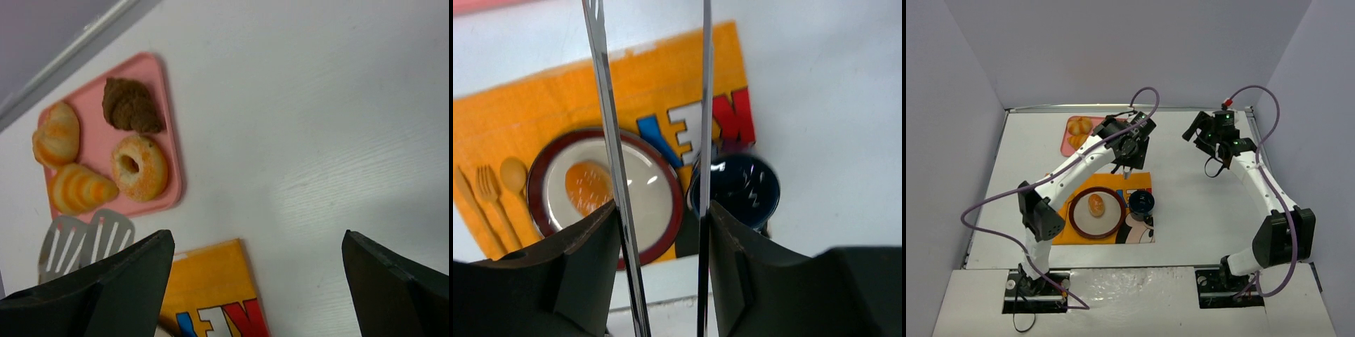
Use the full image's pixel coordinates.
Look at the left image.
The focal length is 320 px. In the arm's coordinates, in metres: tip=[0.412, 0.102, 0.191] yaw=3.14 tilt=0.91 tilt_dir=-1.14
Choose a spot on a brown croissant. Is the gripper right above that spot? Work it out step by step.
Brown croissant: pixel (130, 105)
Spot straight below the gripper: (352, 204)
Error right in the image ≈ -0.271 m
Error up in the image ≈ 0.123 m
Image right, in the arm's axes = (cos(yaw), sin(yaw)) = (cos(3.14), sin(3.14)) = (-1.000, 0.002)
Image up, in the arm's axes = (-sin(yaw), cos(yaw)) = (-0.002, -1.000)
Move = error right * image right + error up * image up = -0.271 * (-1.000, 0.002) + 0.123 * (-0.002, -1.000) = (0.271, -0.124) m
Target = tip + move = (0.412, 0.102) + (0.271, -0.124) = (0.683, -0.022) m
Length of the move = sqrt(0.271^2 + (-0.124)^2) = 0.298 m
Lined up (within 0.02 m)? 0.298 >= 0.02, so no
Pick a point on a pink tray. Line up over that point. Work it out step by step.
Pink tray: pixel (165, 121)
Spot straight below the gripper: (352, 204)
Error right in the image ≈ -0.246 m
Error up in the image ≈ 0.104 m
Image right, in the arm's axes = (cos(yaw), sin(yaw)) = (cos(3.14), sin(3.14)) = (-1.000, 0.002)
Image up, in the arm's axes = (-sin(yaw), cos(yaw)) = (-0.002, -1.000)
Move = error right * image right + error up * image up = -0.246 * (-1.000, 0.002) + 0.104 * (-0.002, -1.000) = (0.246, -0.104) m
Target = tip + move = (0.412, 0.102) + (0.246, -0.104) = (0.658, -0.002) m
Length of the move = sqrt(0.246^2 + (-0.104)^2) = 0.267 m
Lined up before moving (within 0.02 m)? 0.267 >= 0.02, so no
